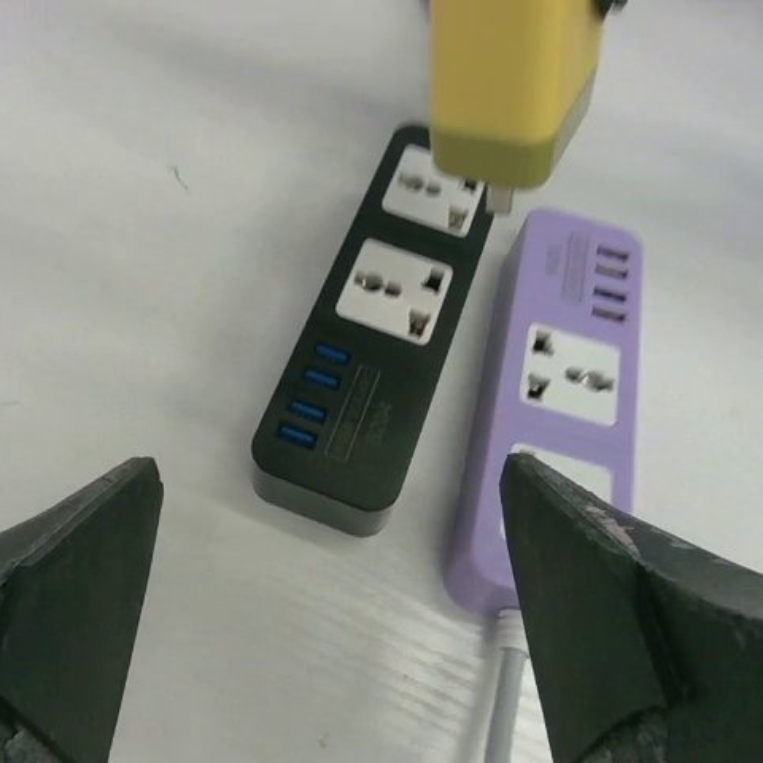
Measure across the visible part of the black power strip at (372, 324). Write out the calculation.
Physical size ≈ 4.8 cm
Edge pixels: (315, 300), (445, 356)
Size in the image = √((445 - 315)² + (356 - 300)²) = 142 px
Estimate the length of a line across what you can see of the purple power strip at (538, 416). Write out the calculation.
Physical size ≈ 5.2 cm
Edge pixels: (477, 405), (632, 433)
Size in the image = √((632 - 477)² + (433 - 405)²) = 158 px
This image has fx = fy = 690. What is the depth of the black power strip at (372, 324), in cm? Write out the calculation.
Depth = focal length × physical size / size in the image = 690 × 4.8 / 142 = 23.3 cm
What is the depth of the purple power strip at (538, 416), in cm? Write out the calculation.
Depth = focal length × physical size / size in the image = 690 × 5.2 / 158 = 22.7 cm
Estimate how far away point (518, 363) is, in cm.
23.9
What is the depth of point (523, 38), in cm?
12.2
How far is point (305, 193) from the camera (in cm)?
31.0
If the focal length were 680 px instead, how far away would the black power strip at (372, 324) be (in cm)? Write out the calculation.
Depth = focal length × physical size / size in the image = 680 × 4.8 / 142 = 23.0 cm
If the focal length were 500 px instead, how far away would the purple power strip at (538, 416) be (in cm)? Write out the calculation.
Depth = focal length × physical size / size in the image = 500 × 5.2 / 158 = 16.5 cm
